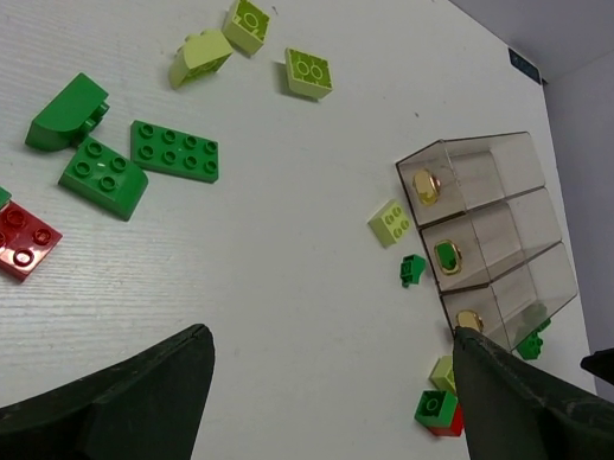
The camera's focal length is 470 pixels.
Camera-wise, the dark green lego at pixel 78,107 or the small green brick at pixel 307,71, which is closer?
The dark green lego
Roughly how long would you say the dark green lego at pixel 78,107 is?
About 5.4 cm
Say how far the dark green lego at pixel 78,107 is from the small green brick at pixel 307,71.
About 21.5 cm
